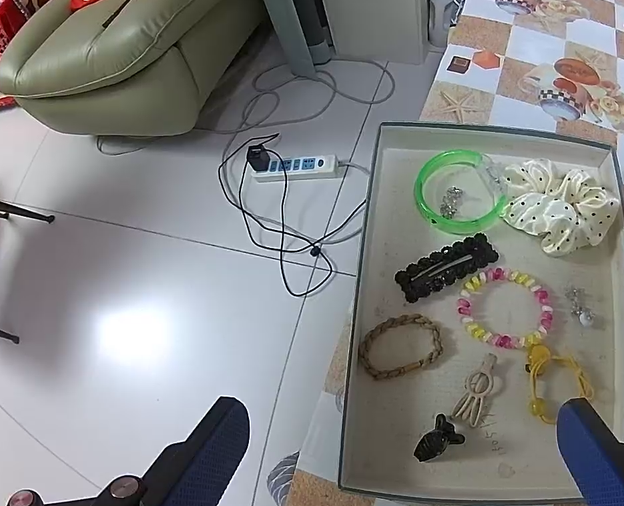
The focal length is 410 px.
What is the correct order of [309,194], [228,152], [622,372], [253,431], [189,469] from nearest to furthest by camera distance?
[189,469] < [622,372] < [253,431] < [309,194] < [228,152]

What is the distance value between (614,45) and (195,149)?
1109mm

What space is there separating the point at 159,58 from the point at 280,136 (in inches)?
17.14

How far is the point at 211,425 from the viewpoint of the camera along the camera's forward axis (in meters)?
0.094

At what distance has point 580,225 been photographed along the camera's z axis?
0.263 m

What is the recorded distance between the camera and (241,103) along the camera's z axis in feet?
4.007

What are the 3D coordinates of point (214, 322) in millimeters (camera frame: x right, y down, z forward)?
(-244, 164, 986)

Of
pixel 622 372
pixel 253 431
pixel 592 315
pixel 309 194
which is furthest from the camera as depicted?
pixel 309 194

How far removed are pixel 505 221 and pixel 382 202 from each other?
105 mm

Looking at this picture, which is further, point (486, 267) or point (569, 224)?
point (486, 267)

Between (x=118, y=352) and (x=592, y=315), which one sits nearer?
(x=592, y=315)

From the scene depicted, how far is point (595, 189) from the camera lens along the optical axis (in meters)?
0.257

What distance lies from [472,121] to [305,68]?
915 mm

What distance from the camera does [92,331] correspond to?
42.84 inches

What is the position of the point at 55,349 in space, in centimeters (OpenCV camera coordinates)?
(-84.2, 27.5, 111.2)

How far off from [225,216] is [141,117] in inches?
14.13

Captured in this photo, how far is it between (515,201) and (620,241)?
9.5cm

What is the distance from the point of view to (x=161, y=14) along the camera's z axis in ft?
2.291

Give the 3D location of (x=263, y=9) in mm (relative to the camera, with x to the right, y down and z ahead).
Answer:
(-194, -782, 1160)

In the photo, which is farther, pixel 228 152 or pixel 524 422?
pixel 228 152

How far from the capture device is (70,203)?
130.8cm

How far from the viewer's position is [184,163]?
3.913 ft

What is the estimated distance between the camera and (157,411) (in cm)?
95.0
